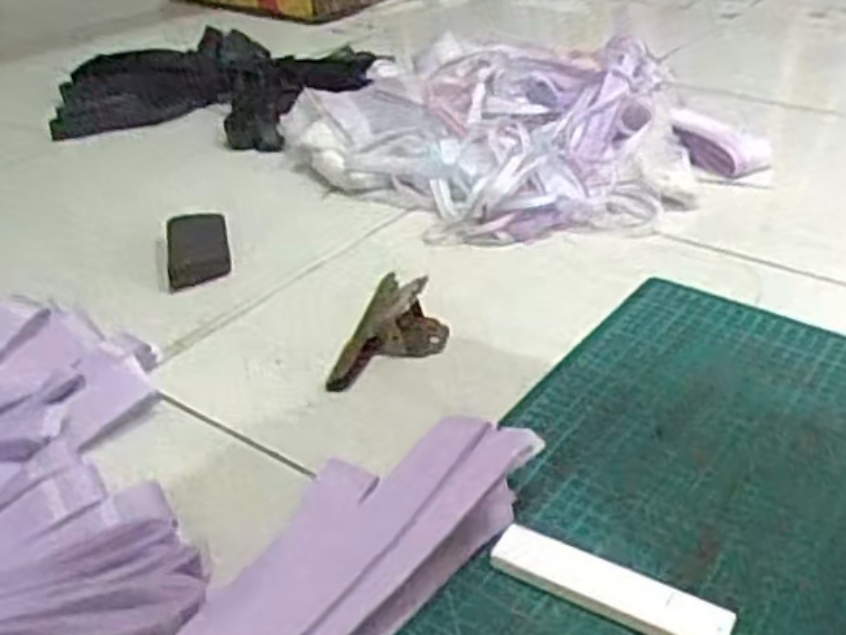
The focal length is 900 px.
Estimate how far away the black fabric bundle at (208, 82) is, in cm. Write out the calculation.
Edge pixels: (70, 72), (358, 89)
Real size ≈ 33.6 cm
Apparent size = √((358 - 70)² + (89 - 72)²) = 289 px
Depth = focal length × real size / apparent size = 900 × 33.6 / 289 = 104.6 cm
